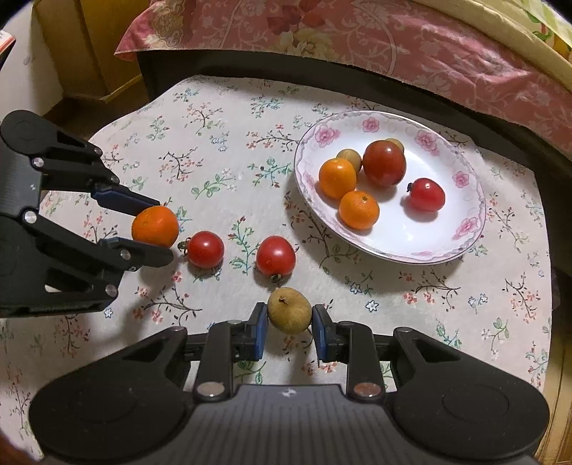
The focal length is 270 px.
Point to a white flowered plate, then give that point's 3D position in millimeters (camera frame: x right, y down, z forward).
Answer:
(465, 229), at (151, -16, 192)

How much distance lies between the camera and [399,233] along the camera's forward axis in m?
0.21

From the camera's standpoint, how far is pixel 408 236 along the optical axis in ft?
0.69

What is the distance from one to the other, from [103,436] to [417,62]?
373 millimetres

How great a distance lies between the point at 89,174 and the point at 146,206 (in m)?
0.05

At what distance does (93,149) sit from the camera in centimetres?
13.7

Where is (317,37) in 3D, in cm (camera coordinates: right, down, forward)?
(3.7, -26.5, 25.8)

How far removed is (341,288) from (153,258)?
0.442 ft

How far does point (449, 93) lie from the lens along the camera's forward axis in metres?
0.23

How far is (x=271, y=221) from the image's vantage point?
223 mm

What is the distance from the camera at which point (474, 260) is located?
203mm

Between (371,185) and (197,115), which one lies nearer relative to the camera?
(371,185)

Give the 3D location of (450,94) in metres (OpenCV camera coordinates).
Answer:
(0.192, -0.181, 0.235)

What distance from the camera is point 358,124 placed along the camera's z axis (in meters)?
0.26

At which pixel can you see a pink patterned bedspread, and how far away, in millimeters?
(393,43), 228 millimeters

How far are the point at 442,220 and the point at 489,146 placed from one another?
0.17 m

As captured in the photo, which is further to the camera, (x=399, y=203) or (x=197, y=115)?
(x=197, y=115)

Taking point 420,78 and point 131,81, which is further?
point 131,81

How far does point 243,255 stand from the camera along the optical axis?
209 mm

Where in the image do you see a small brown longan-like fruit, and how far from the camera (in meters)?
(290, 310), 0.133 meters
